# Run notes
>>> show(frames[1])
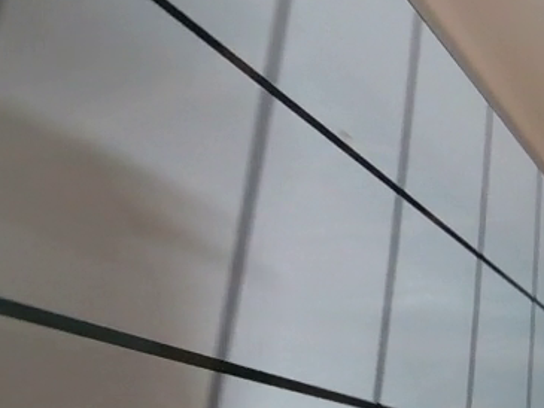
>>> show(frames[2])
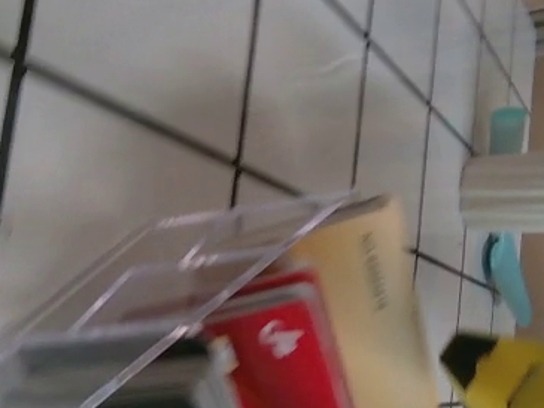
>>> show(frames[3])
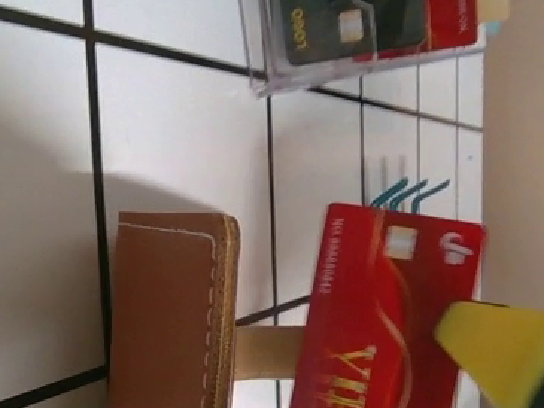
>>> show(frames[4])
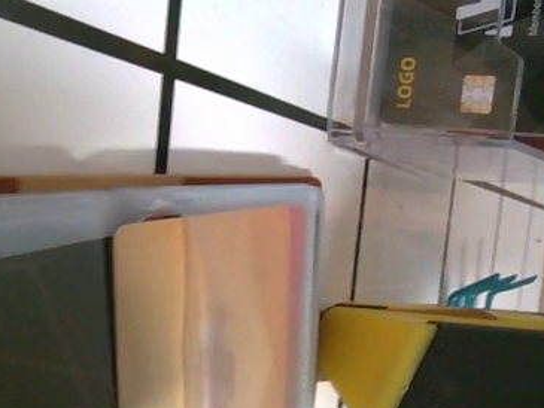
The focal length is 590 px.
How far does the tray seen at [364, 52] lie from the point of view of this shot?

0.186 m.

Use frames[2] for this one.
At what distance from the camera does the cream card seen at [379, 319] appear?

0.178 m.

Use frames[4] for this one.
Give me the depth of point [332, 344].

0.173 m.

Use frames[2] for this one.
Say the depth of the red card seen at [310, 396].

0.158 m.

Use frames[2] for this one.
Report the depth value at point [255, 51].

0.247 m.

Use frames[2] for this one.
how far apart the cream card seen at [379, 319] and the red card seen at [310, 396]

0.034 m.

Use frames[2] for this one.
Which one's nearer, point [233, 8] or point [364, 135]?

Point [233, 8].

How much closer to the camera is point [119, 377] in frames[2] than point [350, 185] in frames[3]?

0.207 m.

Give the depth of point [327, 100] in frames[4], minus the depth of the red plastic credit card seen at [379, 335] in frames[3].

-0.027 m.

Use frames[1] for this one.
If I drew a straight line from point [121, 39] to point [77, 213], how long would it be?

0.052 m.

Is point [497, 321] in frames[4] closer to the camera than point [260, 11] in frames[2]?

Yes.

